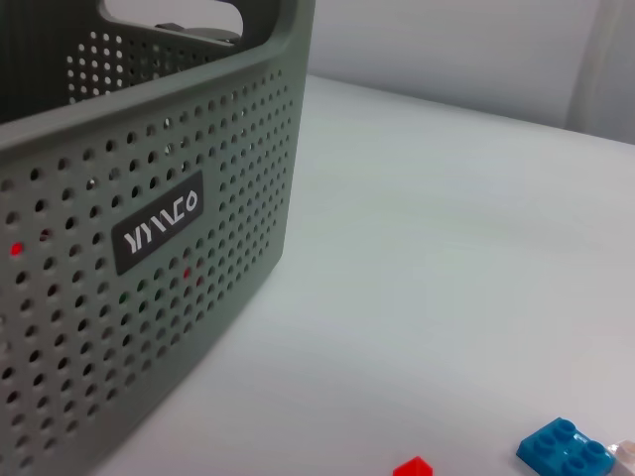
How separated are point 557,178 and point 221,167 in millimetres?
429

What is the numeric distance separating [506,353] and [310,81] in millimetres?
569

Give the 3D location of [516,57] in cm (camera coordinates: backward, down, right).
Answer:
(-75.5, -23.0, 25.4)

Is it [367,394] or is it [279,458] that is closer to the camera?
[279,458]

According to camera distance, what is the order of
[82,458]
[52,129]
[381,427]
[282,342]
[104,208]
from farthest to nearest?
[282,342], [381,427], [82,458], [104,208], [52,129]

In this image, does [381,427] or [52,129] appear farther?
[381,427]

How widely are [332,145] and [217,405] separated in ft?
1.236

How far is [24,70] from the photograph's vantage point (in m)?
0.433

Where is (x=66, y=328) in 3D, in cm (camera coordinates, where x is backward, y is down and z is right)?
(-20.7, 2.9, -8.3)

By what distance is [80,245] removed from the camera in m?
0.199

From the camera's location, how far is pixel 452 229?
18.97 inches

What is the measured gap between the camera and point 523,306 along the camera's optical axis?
397 millimetres

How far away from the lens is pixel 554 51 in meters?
0.737

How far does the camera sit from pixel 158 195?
0.754 ft

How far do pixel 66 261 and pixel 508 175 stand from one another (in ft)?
1.601

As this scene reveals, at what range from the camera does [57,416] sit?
0.216 m

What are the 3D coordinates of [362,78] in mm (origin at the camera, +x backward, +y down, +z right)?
(-837, -226, 71)

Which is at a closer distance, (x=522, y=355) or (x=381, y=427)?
(x=381, y=427)

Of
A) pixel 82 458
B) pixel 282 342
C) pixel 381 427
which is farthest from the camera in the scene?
pixel 282 342

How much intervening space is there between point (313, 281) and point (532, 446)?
0.168 m

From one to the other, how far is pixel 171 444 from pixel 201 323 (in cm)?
5.7

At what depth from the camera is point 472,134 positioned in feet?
2.277

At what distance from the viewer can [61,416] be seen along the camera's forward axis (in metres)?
0.219
